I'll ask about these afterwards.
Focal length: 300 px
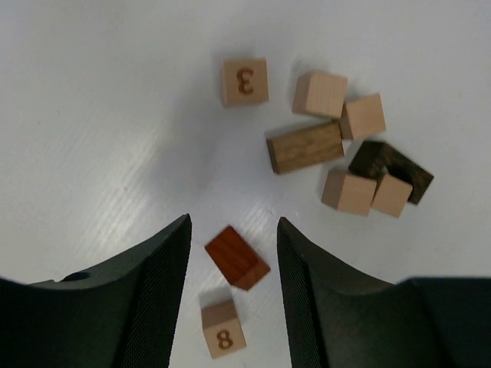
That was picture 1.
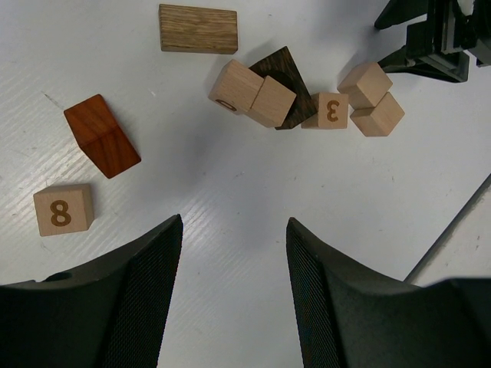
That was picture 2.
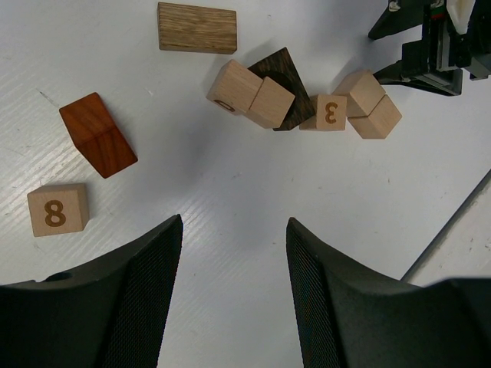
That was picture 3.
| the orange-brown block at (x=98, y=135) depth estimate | 20.0 centimeters |
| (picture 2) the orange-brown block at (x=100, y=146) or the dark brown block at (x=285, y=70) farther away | the dark brown block |
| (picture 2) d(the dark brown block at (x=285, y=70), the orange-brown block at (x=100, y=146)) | 15.0 centimeters |
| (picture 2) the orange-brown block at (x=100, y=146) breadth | 3.0 centimeters |
